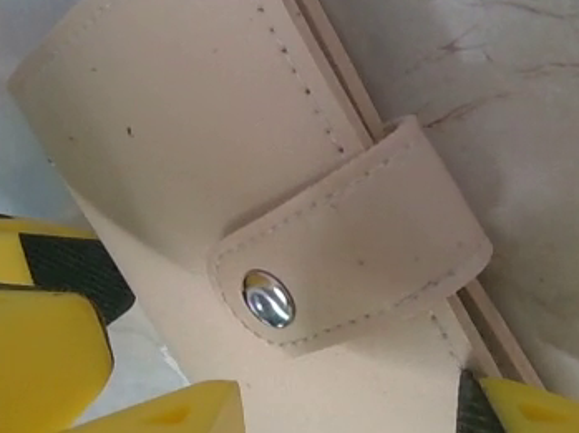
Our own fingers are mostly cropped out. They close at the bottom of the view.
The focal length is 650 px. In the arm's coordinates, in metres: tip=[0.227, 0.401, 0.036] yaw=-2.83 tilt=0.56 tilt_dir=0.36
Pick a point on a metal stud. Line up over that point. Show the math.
Metal stud: pixel (267, 297)
Going straight down, the gripper lands at: (386, 369)
Gap right in the picture ≈ -0.018 m
Gap up in the picture ≈ 0.010 m
Picture right, in the arm's axes = (cos(yaw), sin(yaw)) = (cos(-2.83), sin(-2.83)) = (-0.952, -0.307)
Picture up, in the arm's axes = (-sin(yaw), cos(yaw)) = (0.307, -0.952)
Move = gap right × picture right + gap up × picture up = -0.018 × (-0.952, -0.307) + 0.010 × (0.307, -0.952) = (0.020, -0.004) m
Target = tip + move = (0.227, 0.401) + (0.020, -0.004) = (0.247, 0.397) m
Distance to move = √(0.020² + (-0.004)²) = 0.02040 m
Lined up already (within 0.02 m)? 0.02040 ≥ 0.02, so no
